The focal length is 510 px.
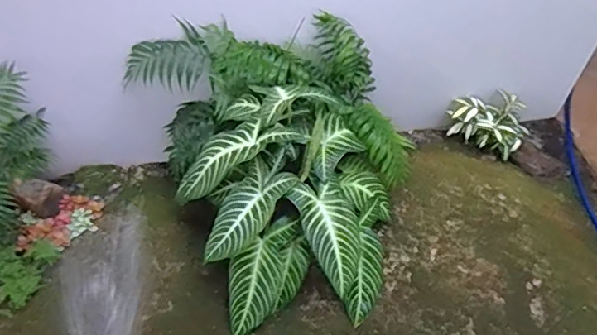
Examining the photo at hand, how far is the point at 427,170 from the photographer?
1644 millimetres

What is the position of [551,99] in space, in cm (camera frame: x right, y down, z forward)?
(91.3, -24.0, 189.3)

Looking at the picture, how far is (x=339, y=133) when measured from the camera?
4.767ft

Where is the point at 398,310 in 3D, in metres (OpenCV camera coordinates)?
(0.269, 0.387, 1.354)

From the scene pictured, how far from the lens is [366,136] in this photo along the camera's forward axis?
147.9 cm

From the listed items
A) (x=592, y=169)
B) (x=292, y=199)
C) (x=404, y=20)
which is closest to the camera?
(x=292, y=199)

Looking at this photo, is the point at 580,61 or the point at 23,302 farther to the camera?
the point at 580,61

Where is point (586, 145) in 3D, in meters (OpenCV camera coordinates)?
(1.075, -0.075, 1.946)

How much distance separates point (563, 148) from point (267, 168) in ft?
4.059

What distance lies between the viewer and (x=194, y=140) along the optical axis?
1550mm

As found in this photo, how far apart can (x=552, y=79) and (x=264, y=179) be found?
113.0 centimetres

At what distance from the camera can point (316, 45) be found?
1.589 metres

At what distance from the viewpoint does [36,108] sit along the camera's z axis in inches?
60.62

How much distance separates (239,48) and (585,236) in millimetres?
1242

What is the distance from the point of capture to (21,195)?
1490 millimetres

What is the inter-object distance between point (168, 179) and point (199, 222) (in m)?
0.310

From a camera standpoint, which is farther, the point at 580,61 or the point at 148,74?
the point at 580,61

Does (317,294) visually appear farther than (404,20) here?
No

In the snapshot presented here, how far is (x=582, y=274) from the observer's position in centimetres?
152.5

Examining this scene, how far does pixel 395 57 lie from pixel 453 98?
276 mm

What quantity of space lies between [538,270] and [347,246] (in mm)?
537

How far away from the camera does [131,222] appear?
1573 mm

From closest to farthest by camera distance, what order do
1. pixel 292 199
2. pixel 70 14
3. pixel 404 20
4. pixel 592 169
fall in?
pixel 292 199 < pixel 70 14 < pixel 404 20 < pixel 592 169
